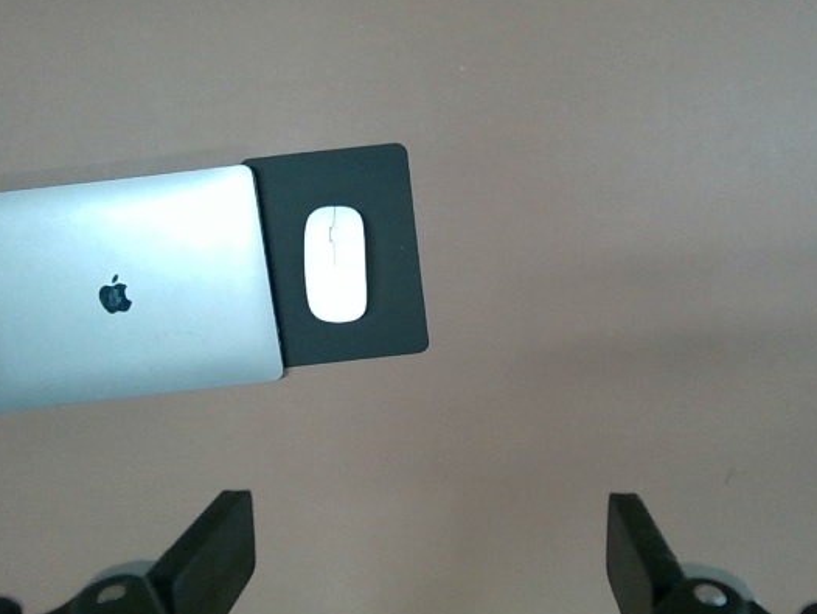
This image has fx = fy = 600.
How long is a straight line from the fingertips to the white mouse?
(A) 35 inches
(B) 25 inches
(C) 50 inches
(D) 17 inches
D
